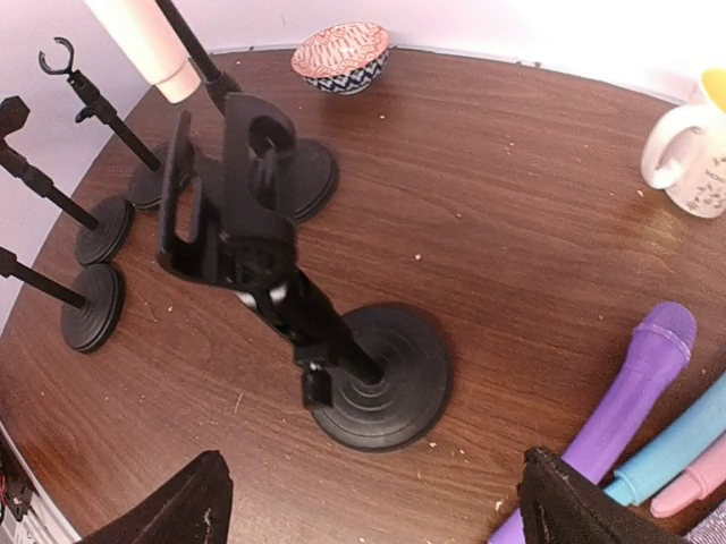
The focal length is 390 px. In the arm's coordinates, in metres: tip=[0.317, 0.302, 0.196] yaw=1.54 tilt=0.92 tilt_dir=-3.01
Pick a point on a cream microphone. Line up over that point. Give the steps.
Cream microphone: at (137, 25)
Spot straight below the gripper: (431, 462)
Gap right in the image ≈ -0.115 m
Gap up in the image ≈ 0.200 m
Image right, in the arm's axes = (cos(yaw), sin(yaw)) = (cos(1.54), sin(1.54)) = (0.031, 1.000)
Image up, in the arm's axes = (-sin(yaw), cos(yaw)) = (-1.000, 0.031)
Move = gap right × image right + gap up × image up = -0.115 × (0.031, 1.000) + 0.200 × (-1.000, 0.031) = (-0.204, -0.109) m
Goal = tip + move = (0.317, 0.302) + (-0.204, -0.109) = (0.113, 0.193) m
Distance to move = √((-0.204)² + (-0.109)²) = 0.231 m
Lined up before the move (within 0.02 m)? 0.231 ≥ 0.02, so no
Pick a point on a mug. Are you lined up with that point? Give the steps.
Mug: at (684, 153)
Spot straight below the gripper: (431, 462)
Gap right in the image ≈ 0.243 m
Gap up in the image ≈ 0.197 m
Image right, in the arm's axes = (cos(yaw), sin(yaw)) = (cos(1.54), sin(1.54)) = (0.031, 1.000)
Image up, in the arm's axes = (-sin(yaw), cos(yaw)) = (-1.000, 0.031)
Move = gap right × image right + gap up × image up = 0.243 × (0.031, 1.000) + 0.197 × (-1.000, 0.031) = (-0.189, 0.249) m
Goal = tip + move = (0.317, 0.302) + (-0.189, 0.249) = (0.128, 0.551) m
Distance to move = √((-0.189)² + 0.249²) = 0.313 m
Lined up (within 0.02 m)? 0.313 ≥ 0.02, so no
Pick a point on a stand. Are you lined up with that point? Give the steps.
Stand: at (356, 388)
Spot straight below the gripper: (431, 462)
Gap right in the image ≈ -0.049 m
Gap up in the image ≈ 0.056 m
Image right, in the arm's axes = (cos(yaw), sin(yaw)) = (cos(1.54), sin(1.54)) = (0.031, 1.000)
Image up, in the arm's axes = (-sin(yaw), cos(yaw)) = (-1.000, 0.031)
Move = gap right × image right + gap up × image up = -0.049 × (0.031, 1.000) + 0.056 × (-1.000, 0.031) = (-0.058, -0.047) m
Goal = tip + move = (0.317, 0.302) + (-0.058, -0.047) = (0.259, 0.255) m
Distance to move = √((-0.058)² + (-0.047)²) = 0.075 m
Lined up (within 0.02 m)? 0.075 ≥ 0.02, so no
